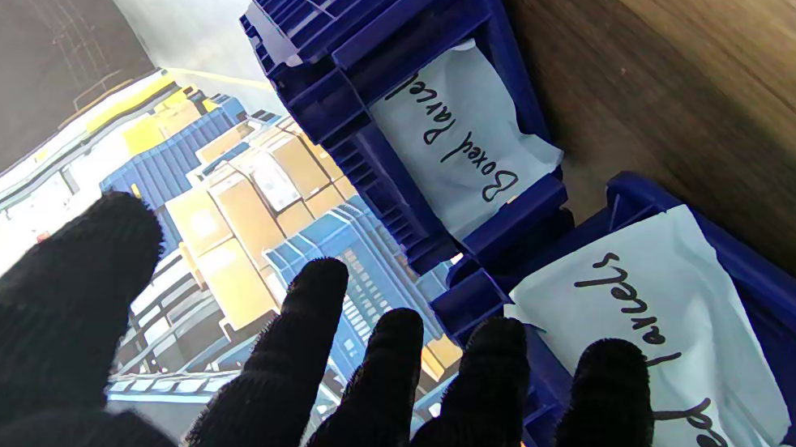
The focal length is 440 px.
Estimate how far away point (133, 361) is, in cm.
52.4
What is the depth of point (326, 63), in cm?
26.4
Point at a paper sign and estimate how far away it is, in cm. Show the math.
Pixel: (446, 117)
Endpoints: (412, 175), (511, 101)
Size in the image = sqrt((511 - 412)^2 + (175 - 101)^2) = 124 px
Actual size ≈ 8.4 cm
Distance = focal length * actual size / size in the image = 440 * 8.4 / 124 = 29.8 cm
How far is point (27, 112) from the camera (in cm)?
69.2
